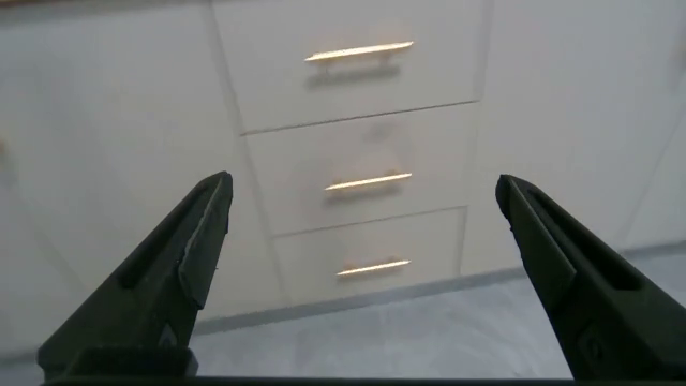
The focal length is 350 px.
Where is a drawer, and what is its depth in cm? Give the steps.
Location: (294, 91)
Endpoints: (228, 66), (483, 58)
Size in the image = √((483 − 228)² + (66 − 58)²) = 255 px
Physical size ≈ 42.8 cm
Depth = focal length × physical size ÷ size in the image = 350 × 42.8 ÷ 255 = 58.7 cm
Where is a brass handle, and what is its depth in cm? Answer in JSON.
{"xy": [384, 48], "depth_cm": 55.2}
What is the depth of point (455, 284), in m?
0.93
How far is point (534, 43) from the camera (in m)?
0.61
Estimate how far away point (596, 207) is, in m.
0.89
